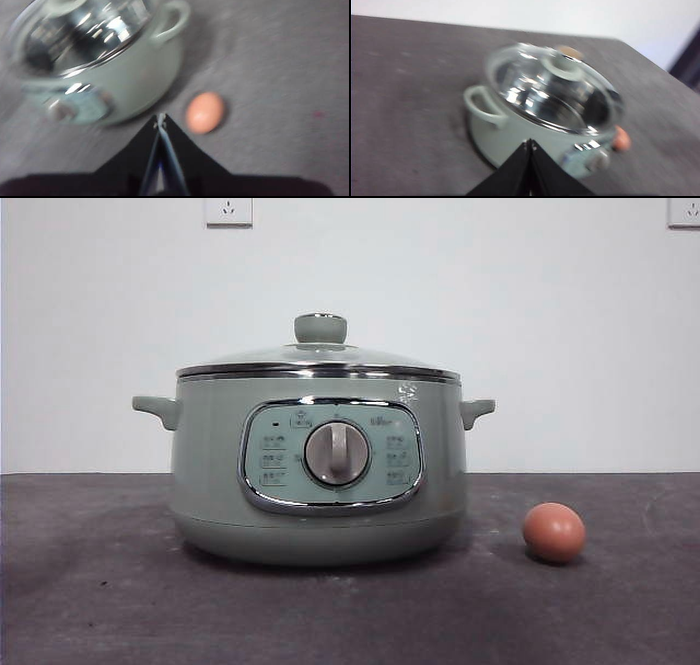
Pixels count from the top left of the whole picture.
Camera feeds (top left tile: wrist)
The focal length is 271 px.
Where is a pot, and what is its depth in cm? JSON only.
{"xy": [125, 76], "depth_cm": 33.2}
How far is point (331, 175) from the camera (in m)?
0.294
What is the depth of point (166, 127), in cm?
11.3
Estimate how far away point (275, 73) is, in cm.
39.6
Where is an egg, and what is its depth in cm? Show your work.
Position in the image: (205, 112)
Endpoints: (190, 102), (219, 124)
Span in pixels = sqrt((219 - 190)^2 + (124 - 102)^2) = 36 px
Actual span: about 4.8 cm
Depth = focal length * actual span / span in pixels = 271 * 4.8 / 36 = 36.1 cm
